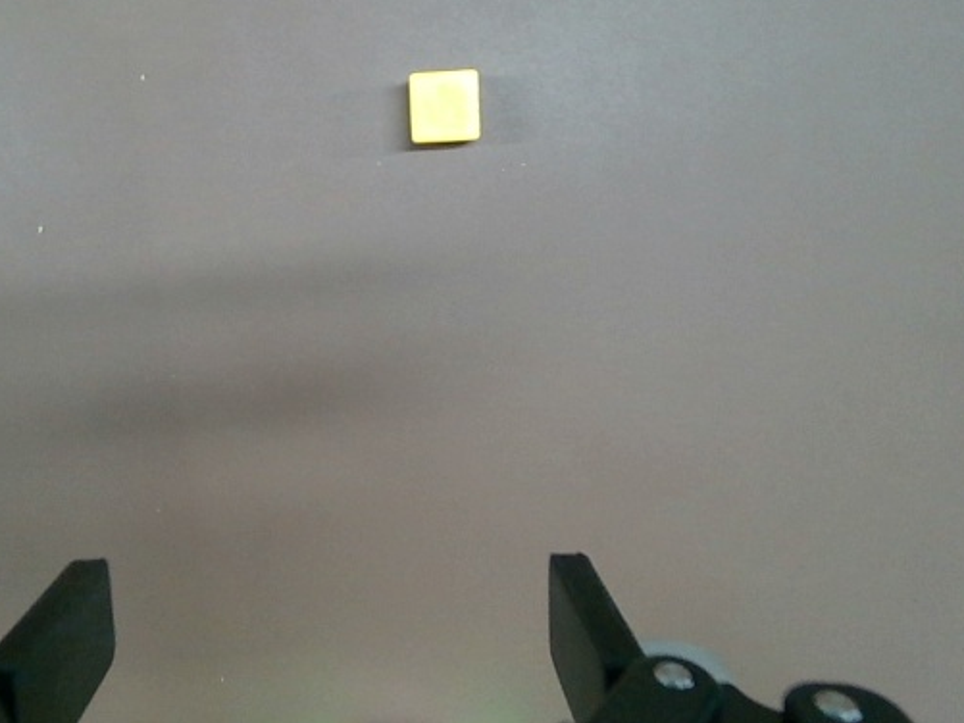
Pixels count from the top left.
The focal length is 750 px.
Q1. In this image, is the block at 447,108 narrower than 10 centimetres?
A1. yes

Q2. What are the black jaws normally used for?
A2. Gripping and holding objects.

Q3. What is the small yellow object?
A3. It looks like a plain yellow block with slightly rounded corners.

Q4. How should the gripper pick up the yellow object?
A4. Pinch it gently by two opposite sides.

